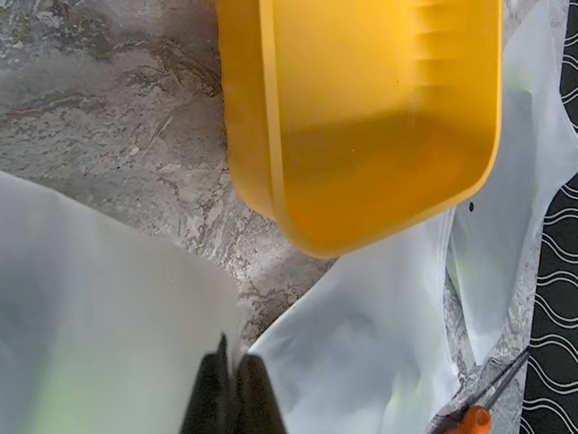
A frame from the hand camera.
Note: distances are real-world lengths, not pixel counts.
The spot at (559, 298) and the spot at (227, 149) are 0.60 m apart.
The spot at (550, 328) and the spot at (558, 384) are 0.07 m apart.
The spot at (546, 105) and the spot at (35, 79) are 0.62 m apart.
The spot at (227, 149) has a depth from the camera of 0.30 m.
Of the pair the spot at (546, 105) and the spot at (550, 328), the one farther out is the spot at (550, 328).
The camera sees the spot at (35, 79) at a depth of 0.21 m.
